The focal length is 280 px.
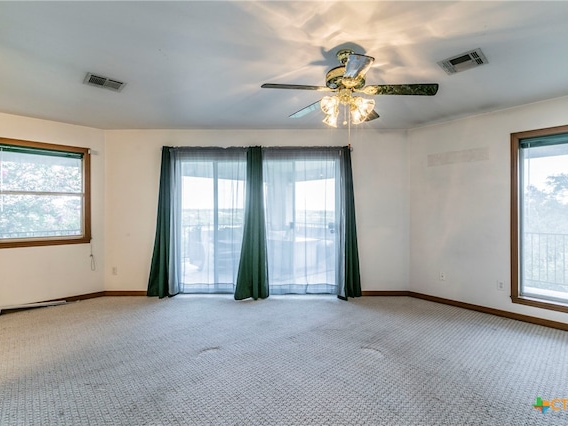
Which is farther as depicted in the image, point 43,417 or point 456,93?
point 456,93

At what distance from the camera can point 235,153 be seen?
13.7ft

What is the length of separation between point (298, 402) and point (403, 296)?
2802mm

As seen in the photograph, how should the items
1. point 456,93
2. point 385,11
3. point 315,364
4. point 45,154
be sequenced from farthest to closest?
1. point 45,154
2. point 456,93
3. point 315,364
4. point 385,11

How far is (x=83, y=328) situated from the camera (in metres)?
3.18

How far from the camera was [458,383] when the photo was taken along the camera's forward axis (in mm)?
2015

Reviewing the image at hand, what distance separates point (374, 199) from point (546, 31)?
104 inches

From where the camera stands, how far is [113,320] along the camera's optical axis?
3.38m

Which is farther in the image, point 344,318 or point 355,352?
point 344,318

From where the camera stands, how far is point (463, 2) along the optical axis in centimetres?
157

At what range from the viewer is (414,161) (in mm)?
4115

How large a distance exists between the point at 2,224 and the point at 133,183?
1.53m

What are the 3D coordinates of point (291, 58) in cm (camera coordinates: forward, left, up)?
(219, -7, 121)

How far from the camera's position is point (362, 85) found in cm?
215

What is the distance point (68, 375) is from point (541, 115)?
5201 mm

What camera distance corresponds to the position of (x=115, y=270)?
4.38m

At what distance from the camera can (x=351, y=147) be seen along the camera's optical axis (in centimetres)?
415

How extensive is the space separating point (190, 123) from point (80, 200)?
6.46 feet

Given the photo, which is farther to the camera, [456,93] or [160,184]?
[160,184]

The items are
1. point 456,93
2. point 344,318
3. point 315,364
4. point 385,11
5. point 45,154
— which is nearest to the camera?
point 385,11

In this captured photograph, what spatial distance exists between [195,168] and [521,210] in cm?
434

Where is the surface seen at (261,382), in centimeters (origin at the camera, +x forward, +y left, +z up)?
(211, 16, -127)

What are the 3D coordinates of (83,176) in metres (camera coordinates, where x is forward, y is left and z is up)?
(4.23, 2.89, 0.53)
